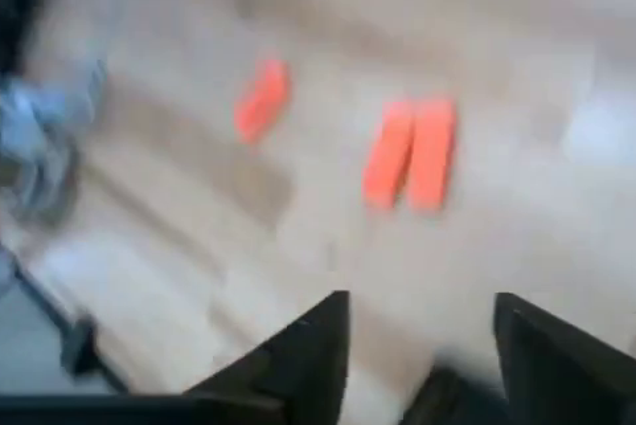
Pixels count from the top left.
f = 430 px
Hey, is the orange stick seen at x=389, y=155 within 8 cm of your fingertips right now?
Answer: no
